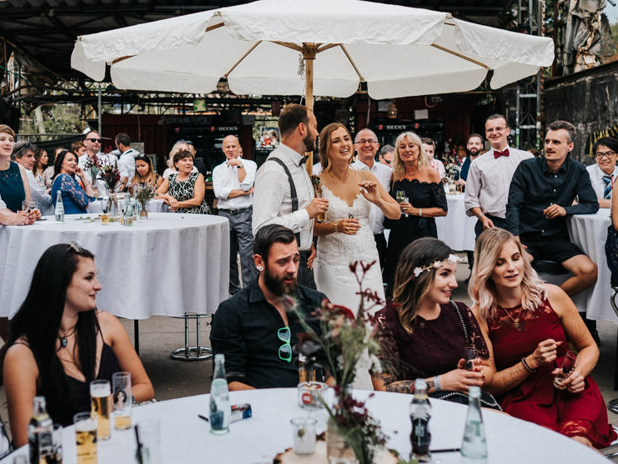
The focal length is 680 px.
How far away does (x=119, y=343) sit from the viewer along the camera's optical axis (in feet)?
9.26

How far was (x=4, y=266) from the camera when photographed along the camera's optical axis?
5.06m

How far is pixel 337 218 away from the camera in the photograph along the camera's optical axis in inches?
186

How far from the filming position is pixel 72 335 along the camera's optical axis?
2.72m

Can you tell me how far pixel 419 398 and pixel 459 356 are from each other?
4.17 ft

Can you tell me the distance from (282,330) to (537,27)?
39.5 feet

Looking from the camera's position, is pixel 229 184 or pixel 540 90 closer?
pixel 229 184

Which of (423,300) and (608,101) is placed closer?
(423,300)

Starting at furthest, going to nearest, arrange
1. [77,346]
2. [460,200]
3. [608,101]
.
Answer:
[608,101]
[460,200]
[77,346]

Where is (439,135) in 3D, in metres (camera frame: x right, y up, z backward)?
(3.31, 2.44, -17.41)

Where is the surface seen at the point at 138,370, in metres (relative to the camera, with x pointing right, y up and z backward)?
(-0.72, -0.58, -2.85)

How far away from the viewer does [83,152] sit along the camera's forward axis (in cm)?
1101

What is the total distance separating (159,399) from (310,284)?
144cm

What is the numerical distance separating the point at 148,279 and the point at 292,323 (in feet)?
6.82

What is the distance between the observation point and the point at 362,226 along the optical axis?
188 inches

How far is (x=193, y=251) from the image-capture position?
5228 mm

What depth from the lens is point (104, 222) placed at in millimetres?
5533

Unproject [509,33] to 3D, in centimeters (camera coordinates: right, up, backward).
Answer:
(133, 132, -458)

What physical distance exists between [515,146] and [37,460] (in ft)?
42.3

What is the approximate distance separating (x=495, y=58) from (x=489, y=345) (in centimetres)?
196

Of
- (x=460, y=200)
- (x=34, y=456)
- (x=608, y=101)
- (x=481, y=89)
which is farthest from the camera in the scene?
(x=481, y=89)

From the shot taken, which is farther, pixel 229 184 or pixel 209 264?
pixel 229 184

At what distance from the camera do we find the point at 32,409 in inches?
95.4
